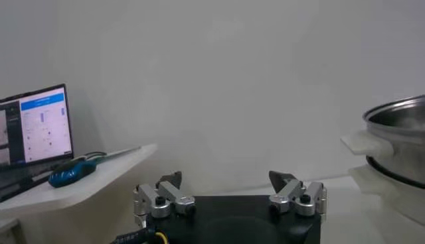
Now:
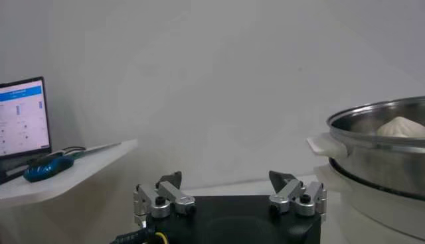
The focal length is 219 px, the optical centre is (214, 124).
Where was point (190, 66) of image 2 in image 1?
[208, 67]
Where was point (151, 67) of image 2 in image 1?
[169, 70]
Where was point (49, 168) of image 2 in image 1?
[72, 173]
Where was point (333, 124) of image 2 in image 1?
[371, 120]
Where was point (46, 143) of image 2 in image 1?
[69, 149]
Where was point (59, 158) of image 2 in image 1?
[81, 163]
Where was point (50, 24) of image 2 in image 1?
[70, 33]
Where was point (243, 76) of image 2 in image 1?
[263, 75]
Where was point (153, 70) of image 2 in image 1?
[171, 73]
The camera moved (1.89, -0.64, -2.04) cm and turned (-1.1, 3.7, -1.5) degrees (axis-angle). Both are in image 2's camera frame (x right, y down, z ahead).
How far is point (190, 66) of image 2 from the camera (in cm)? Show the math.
In image 1: (208, 67)
Lens distortion: small
Without the rotation = (208, 67) rotated by (1.1, -3.7, 1.5) degrees = (195, 62)
Parallax in x = 195 - 190 = 5 px, too small to triangulate
Estimated depth: about 68.1 cm
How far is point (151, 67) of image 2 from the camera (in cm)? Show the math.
In image 1: (169, 70)
Lens distortion: small
Without the rotation = (169, 70) rotated by (1.1, -3.7, 1.5) degrees = (155, 63)
Parallax in x = 155 - 151 = 4 px, too small to triangulate
Estimated depth: about 70.1 cm
